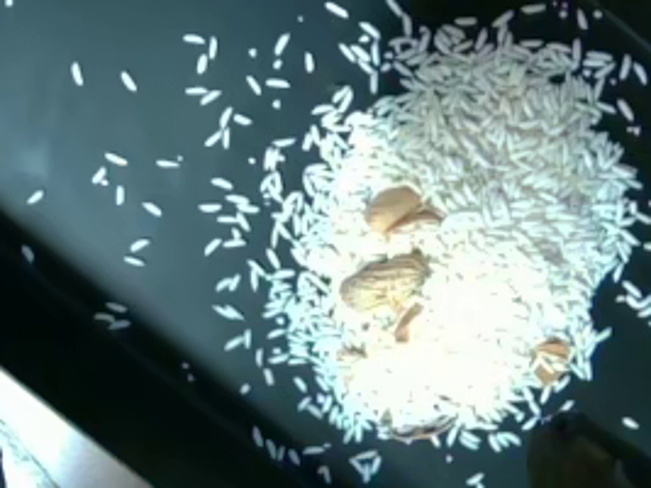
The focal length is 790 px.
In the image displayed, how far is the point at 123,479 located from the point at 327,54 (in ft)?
0.494

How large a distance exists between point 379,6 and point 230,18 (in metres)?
0.043

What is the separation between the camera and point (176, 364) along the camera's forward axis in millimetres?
248

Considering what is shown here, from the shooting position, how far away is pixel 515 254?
0.234 meters

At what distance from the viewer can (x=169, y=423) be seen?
239 mm

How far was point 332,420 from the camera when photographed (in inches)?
9.90

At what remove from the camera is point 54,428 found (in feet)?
0.838

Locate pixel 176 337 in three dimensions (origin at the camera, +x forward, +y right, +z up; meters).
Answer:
(0.246, -0.047, -0.029)

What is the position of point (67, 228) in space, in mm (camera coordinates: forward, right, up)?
(238, -80, 5)

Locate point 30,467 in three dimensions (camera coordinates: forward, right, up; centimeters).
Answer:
(25.8, -9.7, -7.3)

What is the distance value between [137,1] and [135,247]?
7.4cm

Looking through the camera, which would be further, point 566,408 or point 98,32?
point 566,408

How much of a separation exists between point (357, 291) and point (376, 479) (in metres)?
0.063

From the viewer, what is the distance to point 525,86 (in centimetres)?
22.7

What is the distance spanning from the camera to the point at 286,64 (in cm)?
22.7

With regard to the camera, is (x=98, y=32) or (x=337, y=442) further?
(x=337, y=442)

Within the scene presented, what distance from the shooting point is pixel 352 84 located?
0.748 feet

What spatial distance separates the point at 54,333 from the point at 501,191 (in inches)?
5.40

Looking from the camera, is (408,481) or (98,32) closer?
(98,32)

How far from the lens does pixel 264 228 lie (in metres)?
0.238

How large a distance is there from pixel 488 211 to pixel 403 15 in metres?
0.061
